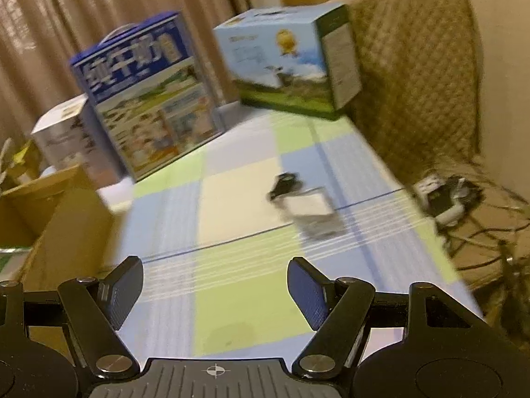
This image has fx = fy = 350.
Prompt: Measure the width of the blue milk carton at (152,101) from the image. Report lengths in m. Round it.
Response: The blue milk carton at (152,101) is approximately 0.22 m in width.

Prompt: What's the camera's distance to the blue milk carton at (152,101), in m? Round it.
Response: Along the camera's viewing axis, the blue milk carton at (152,101) is 0.64 m out.

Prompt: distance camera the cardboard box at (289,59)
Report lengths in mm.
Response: From the lens, the cardboard box at (289,59) is about 611 mm away.

